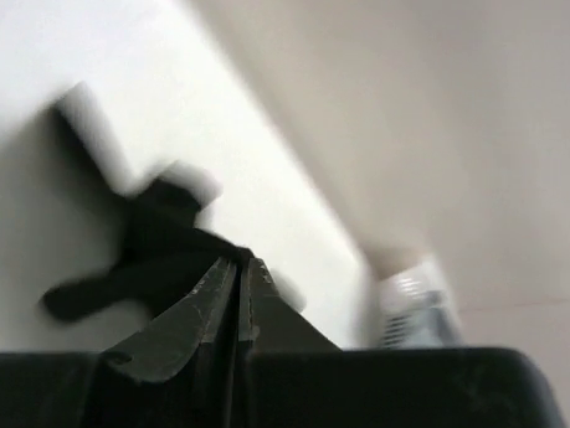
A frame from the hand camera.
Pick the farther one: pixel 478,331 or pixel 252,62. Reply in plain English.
That's pixel 478,331.
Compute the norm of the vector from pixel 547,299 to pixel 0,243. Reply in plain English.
Somewhere around 97.0cm.
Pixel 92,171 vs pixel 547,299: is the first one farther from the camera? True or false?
false
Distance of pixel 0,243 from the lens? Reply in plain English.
It's about 30.1cm away.
